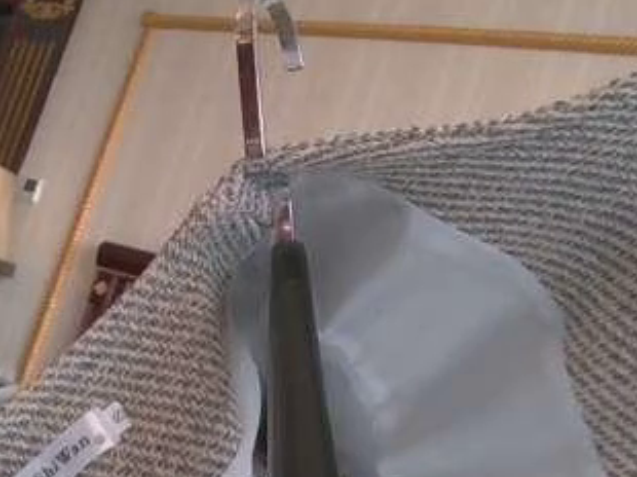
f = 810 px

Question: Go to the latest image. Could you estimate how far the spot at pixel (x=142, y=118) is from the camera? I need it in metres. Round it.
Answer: 2.7 m

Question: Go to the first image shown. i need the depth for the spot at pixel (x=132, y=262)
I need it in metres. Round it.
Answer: 2.4 m

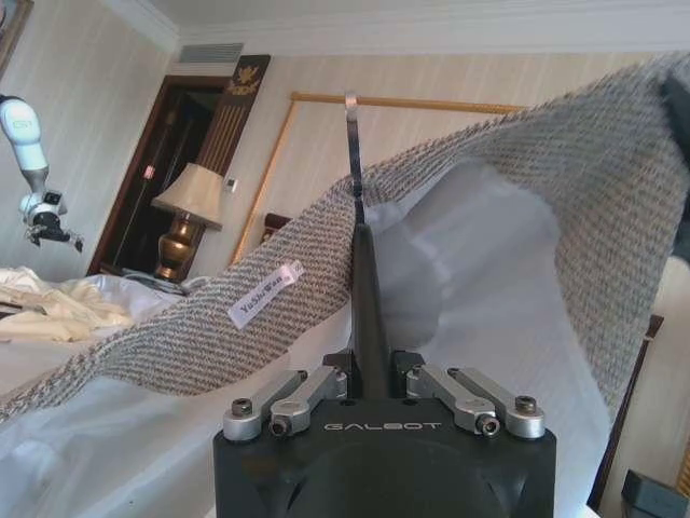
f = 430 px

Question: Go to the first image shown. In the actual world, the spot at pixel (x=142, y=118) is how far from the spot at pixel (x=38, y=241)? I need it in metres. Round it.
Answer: 0.6 m

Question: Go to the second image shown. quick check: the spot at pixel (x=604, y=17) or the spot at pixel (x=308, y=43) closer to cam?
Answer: the spot at pixel (x=604, y=17)

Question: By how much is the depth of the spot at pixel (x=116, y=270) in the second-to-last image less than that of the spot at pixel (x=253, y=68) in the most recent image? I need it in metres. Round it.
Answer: 0.5 m

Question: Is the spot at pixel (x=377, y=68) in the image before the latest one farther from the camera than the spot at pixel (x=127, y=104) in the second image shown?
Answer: no

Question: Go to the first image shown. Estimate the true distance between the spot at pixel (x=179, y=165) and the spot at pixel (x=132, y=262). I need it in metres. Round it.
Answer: 0.4 m

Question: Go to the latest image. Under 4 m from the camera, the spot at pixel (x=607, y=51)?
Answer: yes

